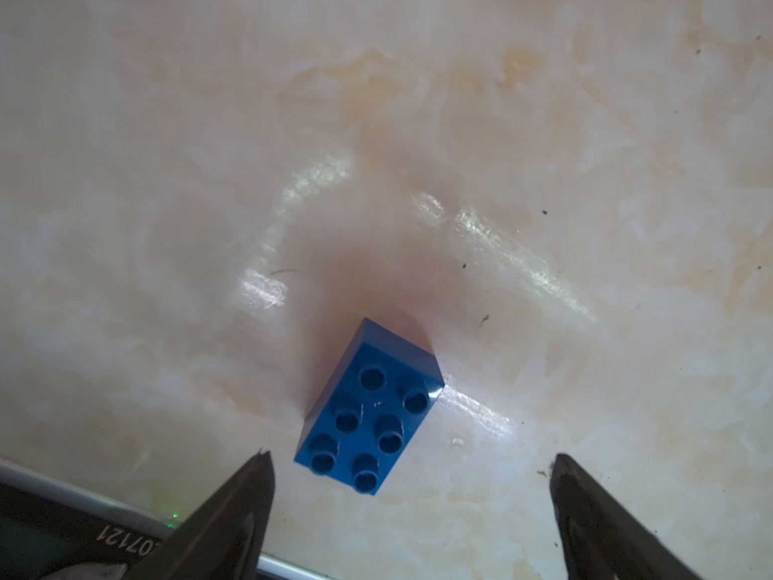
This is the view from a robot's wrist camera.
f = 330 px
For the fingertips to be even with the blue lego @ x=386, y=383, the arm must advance 2.2 cm.
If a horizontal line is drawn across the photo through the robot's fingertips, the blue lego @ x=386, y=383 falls above it.
